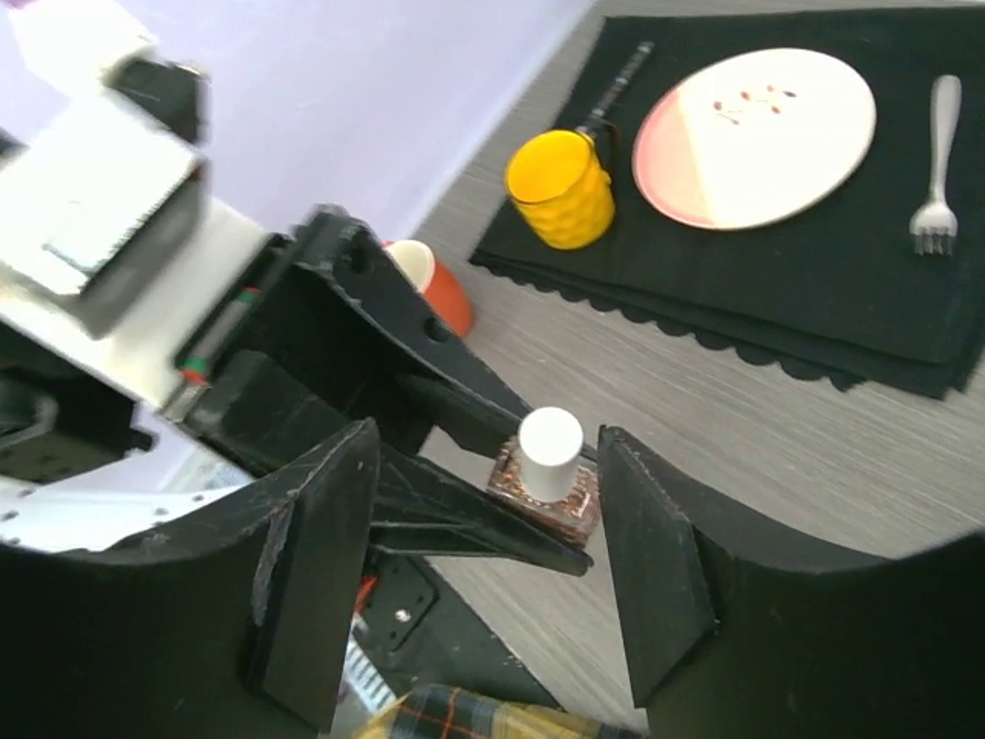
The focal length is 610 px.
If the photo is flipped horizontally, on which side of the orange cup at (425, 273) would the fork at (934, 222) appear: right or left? Left
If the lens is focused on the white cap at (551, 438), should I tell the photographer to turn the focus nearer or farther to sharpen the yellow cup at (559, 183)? Farther
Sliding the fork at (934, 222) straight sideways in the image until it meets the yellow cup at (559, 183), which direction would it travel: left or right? Left
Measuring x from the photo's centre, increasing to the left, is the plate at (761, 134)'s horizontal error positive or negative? Negative
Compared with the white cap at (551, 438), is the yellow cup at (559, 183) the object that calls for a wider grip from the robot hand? Yes
